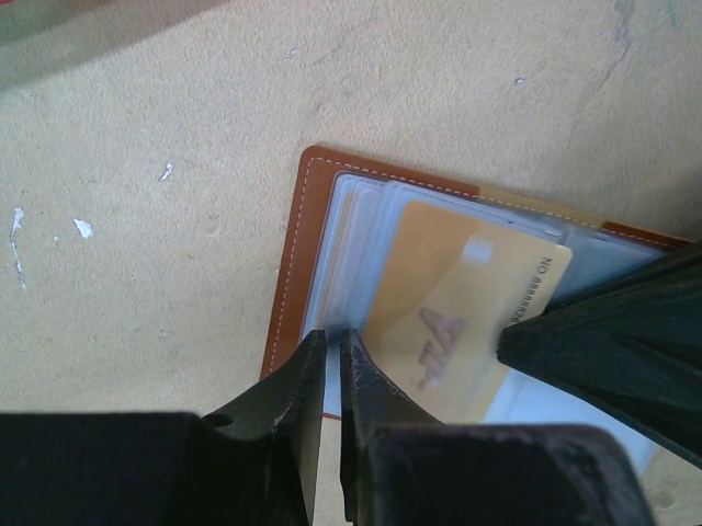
How much extra distance from the camera does point (258, 372) have compared with point (274, 43) (cm)? Use a full sentence.
Taking point (274, 43) as the reference, point (258, 372) is farther away by 4.0 cm.
How much extra distance from the camera does point (470, 201) have compared with point (386, 402) (cm)? Use a full sentence.
Taking point (386, 402) as the reference, point (470, 201) is farther away by 6.0 cm.
How much extra distance from the camera does point (64, 311) have compared with point (600, 369) (cm)? Use a full sentence.
Taking point (600, 369) as the reference, point (64, 311) is farther away by 2.4 cm.
What is the depth value of point (6, 227) (cm)? Use a full sentence.
The range from the camera to point (6, 227) is 14.5 cm.
If I drew a straight line from point (600, 369) to point (470, 201), how long would it be (cm)? Use a full sentence.
The vector from point (600, 369) to point (470, 201) has a length of 6.7 cm.
